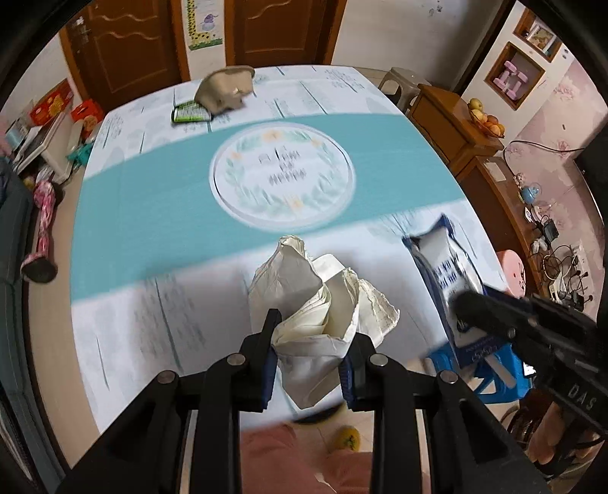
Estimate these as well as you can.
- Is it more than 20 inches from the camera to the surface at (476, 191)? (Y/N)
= Y
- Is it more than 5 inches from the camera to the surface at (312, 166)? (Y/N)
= Y
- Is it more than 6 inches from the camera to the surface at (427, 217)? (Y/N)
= Y
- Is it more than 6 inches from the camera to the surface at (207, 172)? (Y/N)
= Y
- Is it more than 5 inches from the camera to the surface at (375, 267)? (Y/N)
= Y
